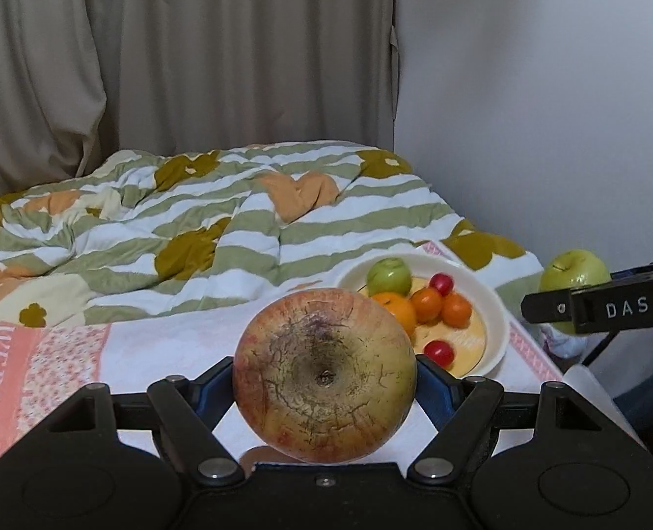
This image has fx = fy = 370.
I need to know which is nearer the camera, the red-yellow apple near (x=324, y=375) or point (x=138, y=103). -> The red-yellow apple near (x=324, y=375).
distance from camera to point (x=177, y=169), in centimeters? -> 111 cm.
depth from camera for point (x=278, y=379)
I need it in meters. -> 0.12 m.
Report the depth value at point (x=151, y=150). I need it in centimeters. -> 127 cm.
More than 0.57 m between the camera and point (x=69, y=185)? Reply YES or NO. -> YES.
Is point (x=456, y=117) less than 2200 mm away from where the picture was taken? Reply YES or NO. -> YES.
